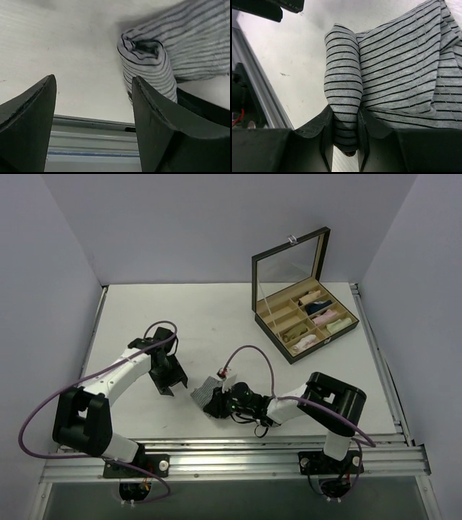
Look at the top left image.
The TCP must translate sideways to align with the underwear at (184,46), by 8 cm right.
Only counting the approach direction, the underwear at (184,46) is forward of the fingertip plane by 6 cm.
